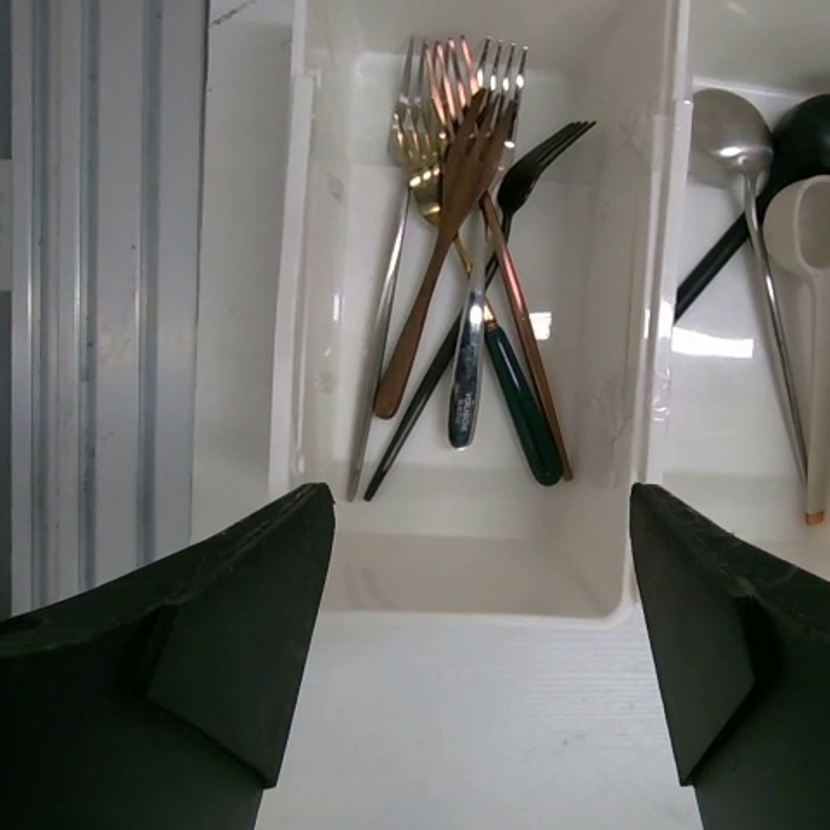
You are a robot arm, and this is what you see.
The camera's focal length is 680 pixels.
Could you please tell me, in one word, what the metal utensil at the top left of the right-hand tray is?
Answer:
Spoon
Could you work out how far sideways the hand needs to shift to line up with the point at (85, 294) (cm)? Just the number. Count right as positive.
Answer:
-20.5
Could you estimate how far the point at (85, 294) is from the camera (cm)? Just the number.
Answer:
34.0
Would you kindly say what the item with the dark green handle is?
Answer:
It is a fork with a gold-coloured head.
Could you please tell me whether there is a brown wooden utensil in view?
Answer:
Yes, there is a brown wooden utensil in view.
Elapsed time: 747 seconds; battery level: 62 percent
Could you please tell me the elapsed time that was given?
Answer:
747 seconds
